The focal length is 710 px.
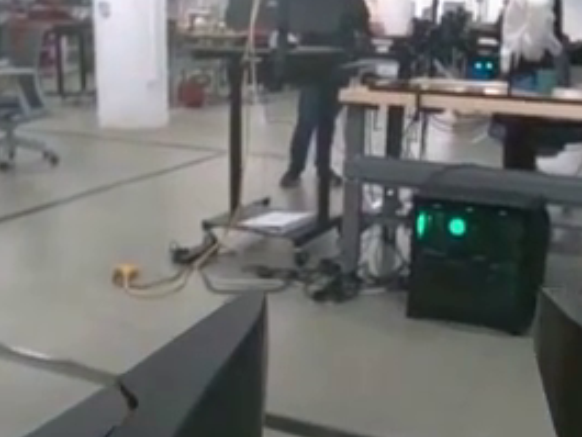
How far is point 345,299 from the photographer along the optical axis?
2924mm

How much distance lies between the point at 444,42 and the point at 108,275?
5.910 ft

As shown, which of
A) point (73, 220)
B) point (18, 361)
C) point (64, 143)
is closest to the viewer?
point (18, 361)

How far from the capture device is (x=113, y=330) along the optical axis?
2613mm

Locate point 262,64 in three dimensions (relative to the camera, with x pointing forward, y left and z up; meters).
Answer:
(3.104, 0.119, 0.674)

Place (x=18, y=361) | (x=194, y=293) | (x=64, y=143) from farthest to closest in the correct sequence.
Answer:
1. (x=64, y=143)
2. (x=194, y=293)
3. (x=18, y=361)

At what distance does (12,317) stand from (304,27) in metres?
1.632

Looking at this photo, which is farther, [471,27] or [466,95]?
[471,27]

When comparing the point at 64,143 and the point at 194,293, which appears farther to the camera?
the point at 64,143

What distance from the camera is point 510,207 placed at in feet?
8.305

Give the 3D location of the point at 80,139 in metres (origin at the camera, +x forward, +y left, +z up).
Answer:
(5.295, 1.532, 0.585)

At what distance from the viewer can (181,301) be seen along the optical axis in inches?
113.16

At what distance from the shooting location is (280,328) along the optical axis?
8.737ft

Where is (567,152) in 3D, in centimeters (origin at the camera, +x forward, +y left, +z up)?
(299.0, -119.5, 28.5)

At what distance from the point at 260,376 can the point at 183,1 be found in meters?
5.235

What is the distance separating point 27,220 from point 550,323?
13.066ft

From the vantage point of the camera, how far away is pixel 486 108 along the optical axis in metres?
2.606

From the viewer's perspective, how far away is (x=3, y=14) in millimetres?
4892

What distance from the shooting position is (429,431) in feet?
6.587

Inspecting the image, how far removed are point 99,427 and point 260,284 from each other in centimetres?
301.3

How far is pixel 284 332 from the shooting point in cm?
262.2

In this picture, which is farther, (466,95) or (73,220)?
(73,220)

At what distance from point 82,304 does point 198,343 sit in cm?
286.1
